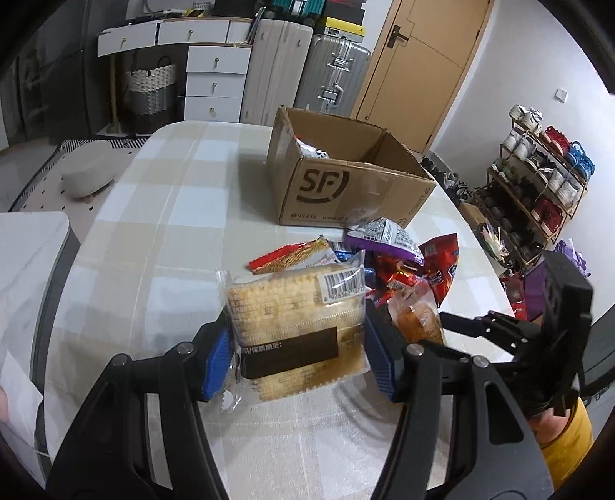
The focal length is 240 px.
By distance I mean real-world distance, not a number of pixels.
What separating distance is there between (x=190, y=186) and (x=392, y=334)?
32.3 centimetres

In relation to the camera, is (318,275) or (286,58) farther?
(286,58)

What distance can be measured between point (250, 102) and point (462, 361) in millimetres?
1491

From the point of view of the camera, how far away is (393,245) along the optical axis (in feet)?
0.769

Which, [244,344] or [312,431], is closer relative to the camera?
[244,344]

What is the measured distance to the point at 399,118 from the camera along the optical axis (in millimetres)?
1919

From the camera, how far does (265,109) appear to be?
49.68 inches

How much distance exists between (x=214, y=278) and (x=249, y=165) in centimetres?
22.3

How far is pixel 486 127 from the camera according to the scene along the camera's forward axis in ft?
4.826

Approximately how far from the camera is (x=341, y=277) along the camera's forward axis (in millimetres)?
99

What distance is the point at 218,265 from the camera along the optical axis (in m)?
0.240

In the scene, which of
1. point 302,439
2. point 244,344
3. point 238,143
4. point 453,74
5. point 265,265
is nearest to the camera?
point 244,344

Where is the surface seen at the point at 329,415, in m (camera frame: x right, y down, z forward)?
(0.024, 0.152, 0.164)

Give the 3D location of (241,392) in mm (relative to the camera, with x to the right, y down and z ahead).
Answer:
(-26, 64, 83)

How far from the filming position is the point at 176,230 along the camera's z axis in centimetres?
25.5

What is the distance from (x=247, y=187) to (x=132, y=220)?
0.570 feet

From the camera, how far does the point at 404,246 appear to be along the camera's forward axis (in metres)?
0.235

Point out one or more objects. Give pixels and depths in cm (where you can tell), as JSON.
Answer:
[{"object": "open cardboard box", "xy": [346, 184], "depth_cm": 26.6}, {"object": "shoe rack", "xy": [538, 184]}, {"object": "table stand suitcases", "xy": [307, 65], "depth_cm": 107.6}, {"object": "checked cloth", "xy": [161, 215], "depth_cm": 26.3}]
